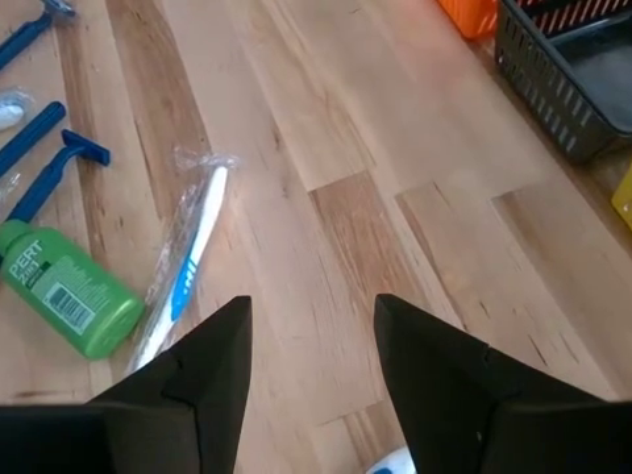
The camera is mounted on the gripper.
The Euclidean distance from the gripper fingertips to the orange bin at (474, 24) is 24.2 cm.
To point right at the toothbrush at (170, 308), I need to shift 6.8 cm left and 5.7 cm down.
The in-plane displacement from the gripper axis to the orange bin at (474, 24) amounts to 11.0 cm right and 8.7 cm up.
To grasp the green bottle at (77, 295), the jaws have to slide left.
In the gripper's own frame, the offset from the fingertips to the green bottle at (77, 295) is 11.4 cm left, 4.8 cm down and 9.5 cm forward.
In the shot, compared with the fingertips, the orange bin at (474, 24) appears higher.
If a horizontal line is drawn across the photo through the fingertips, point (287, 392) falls below it.
